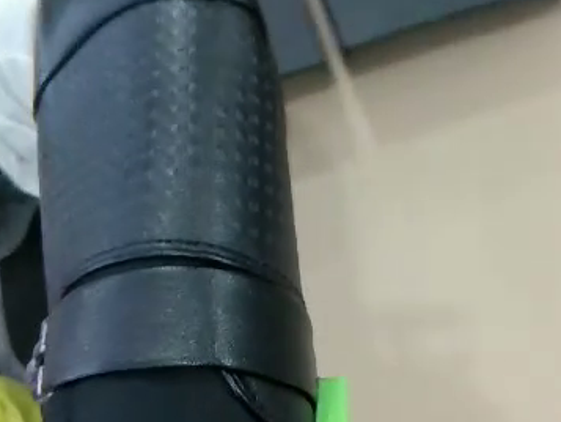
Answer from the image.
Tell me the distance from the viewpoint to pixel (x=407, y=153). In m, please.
Roughly 0.47 meters.
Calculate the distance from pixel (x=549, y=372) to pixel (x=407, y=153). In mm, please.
Just about 214 millimeters.
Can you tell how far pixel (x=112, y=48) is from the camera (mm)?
The camera is 141 millimeters from pixel (x=112, y=48).
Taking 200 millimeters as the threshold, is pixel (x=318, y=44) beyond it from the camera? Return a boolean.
true
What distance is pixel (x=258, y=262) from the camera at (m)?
It's about 0.12 meters away.
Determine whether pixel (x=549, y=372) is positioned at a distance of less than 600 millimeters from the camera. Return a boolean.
true
